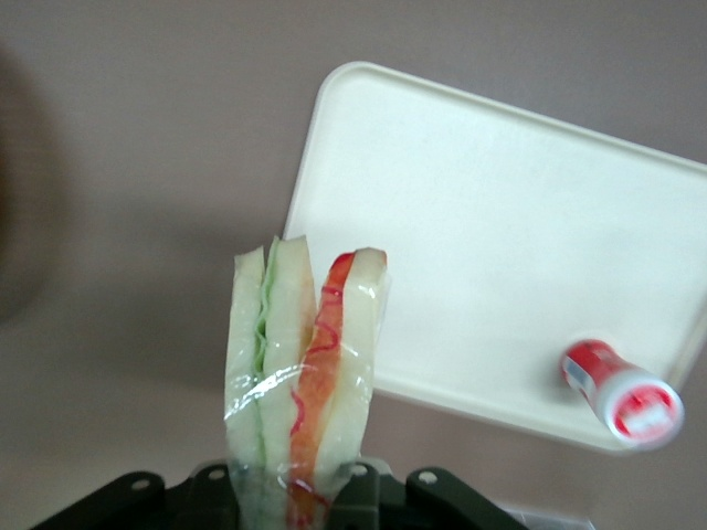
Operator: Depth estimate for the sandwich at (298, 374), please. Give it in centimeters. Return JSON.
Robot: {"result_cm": 12.2}
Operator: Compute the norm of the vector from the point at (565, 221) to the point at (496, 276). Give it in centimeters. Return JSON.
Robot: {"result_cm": 7.3}
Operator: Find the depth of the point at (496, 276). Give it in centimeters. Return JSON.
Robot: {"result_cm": 37.3}
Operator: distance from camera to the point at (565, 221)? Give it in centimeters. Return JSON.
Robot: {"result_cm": 36.1}
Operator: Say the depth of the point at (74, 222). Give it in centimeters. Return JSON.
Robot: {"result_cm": 37.4}
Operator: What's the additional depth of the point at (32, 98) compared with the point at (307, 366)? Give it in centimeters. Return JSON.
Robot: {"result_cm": 22.9}
